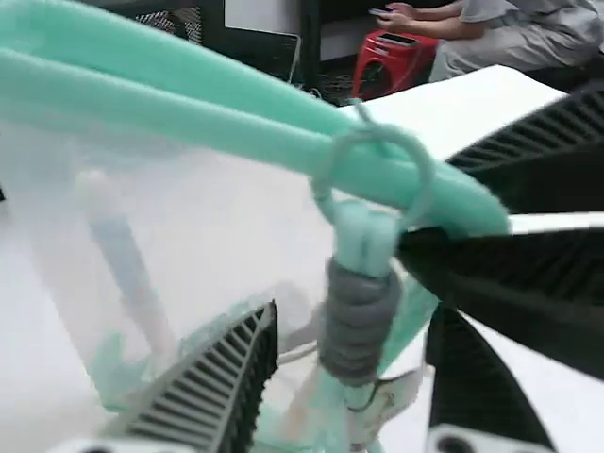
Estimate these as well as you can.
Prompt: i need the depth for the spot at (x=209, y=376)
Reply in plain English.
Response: From the lens, the spot at (x=209, y=376) is about 9.3 centimetres away.

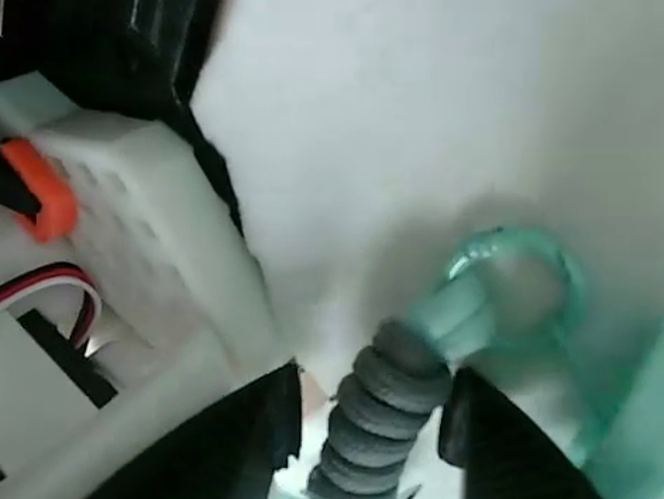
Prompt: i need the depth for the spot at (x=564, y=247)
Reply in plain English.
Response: From the lens, the spot at (x=564, y=247) is about 10.2 centimetres away.

